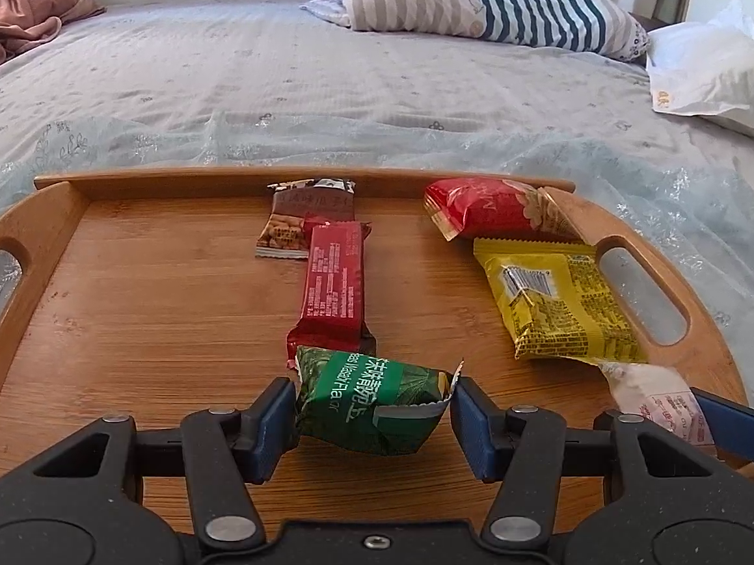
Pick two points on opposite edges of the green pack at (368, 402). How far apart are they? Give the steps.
Physical size ≈ 3.0 cm
Endpoints: (361, 452), (376, 357)
Apparent size = sqrt((376 - 361)^2 + (452 - 357)^2) = 96 px
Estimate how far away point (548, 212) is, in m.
0.264
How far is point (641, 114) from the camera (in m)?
0.695
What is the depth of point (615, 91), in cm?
80.2
